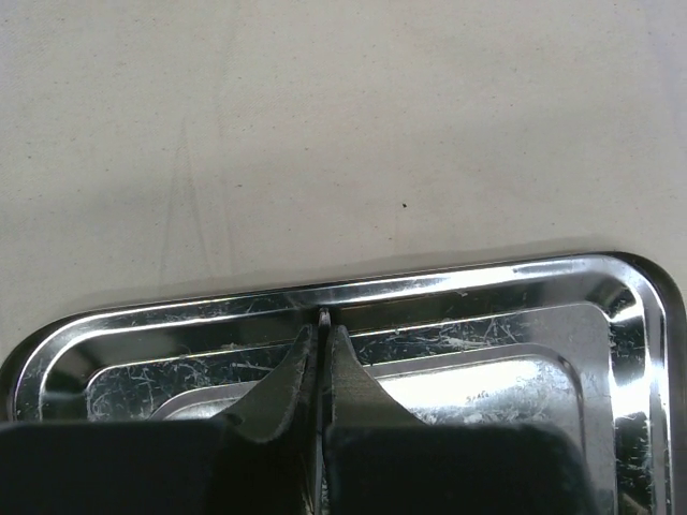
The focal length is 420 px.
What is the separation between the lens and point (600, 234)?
0.522ft

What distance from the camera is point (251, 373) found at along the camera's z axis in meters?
0.148

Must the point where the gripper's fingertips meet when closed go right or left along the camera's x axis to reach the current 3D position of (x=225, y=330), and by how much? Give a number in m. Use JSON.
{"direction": "left", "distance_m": 0.035}

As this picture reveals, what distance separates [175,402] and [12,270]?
6.9 cm

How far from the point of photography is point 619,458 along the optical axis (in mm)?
168

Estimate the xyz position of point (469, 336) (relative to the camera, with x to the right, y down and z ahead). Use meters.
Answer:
(0.044, 0.028, 0.156)

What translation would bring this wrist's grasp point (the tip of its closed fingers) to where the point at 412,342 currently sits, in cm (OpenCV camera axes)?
(3.1, 0.6, 0.6)

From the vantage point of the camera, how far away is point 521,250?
15.6cm

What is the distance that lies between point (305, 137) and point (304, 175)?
13mm

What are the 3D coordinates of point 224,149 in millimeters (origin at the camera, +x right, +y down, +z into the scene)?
(-43, -38, 142)

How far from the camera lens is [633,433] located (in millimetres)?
167

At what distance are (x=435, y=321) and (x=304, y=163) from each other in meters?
0.074

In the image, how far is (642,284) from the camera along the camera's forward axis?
0.157 meters

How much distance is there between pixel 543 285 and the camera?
0.155 meters

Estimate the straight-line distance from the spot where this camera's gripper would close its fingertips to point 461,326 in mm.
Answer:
50

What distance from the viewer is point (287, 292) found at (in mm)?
143

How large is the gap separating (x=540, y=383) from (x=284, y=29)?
159mm

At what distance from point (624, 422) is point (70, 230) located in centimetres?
21.9

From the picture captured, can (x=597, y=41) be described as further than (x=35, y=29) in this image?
Yes

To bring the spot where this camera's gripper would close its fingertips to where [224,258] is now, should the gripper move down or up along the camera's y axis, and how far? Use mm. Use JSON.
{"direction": "up", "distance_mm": 25}

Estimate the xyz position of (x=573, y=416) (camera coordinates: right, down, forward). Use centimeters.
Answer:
(8.8, 6.2, 16.4)

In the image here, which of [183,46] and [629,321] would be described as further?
[629,321]

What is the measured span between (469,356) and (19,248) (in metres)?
0.161

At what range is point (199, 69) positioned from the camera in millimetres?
139
